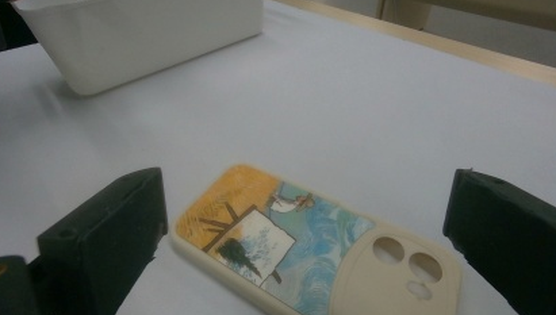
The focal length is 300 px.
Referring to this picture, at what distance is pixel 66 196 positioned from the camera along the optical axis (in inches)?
8.90

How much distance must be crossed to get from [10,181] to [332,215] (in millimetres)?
260

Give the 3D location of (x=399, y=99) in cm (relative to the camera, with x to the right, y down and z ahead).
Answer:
(12.5, -6.0, 30.2)

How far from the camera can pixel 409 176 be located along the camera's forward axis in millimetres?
228

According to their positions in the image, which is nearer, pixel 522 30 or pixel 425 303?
pixel 425 303

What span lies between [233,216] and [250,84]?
0.184 meters

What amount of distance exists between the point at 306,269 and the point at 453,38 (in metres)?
2.339

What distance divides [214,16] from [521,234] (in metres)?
0.379

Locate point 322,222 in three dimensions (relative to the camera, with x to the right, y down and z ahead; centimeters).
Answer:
(2.9, 4.2, 19.2)

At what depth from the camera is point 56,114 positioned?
0.305 metres

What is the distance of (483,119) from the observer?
0.273 meters

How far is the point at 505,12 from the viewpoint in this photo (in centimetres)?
128.7

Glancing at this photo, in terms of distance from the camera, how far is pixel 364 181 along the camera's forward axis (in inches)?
8.88

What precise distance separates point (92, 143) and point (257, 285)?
0.683ft

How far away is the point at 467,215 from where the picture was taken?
0.081 metres

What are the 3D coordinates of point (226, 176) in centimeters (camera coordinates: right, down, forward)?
(-3.9, 1.4, 22.2)

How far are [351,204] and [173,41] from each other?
0.921 feet

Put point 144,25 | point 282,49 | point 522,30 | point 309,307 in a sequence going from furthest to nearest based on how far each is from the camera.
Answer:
point 522,30 > point 282,49 > point 144,25 > point 309,307

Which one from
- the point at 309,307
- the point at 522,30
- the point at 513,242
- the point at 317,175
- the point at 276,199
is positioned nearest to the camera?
the point at 513,242

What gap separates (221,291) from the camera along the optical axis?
0.560 feet

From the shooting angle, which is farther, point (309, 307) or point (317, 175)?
point (317, 175)

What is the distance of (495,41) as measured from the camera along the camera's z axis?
1.886 meters

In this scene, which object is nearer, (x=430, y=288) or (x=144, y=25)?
(x=430, y=288)
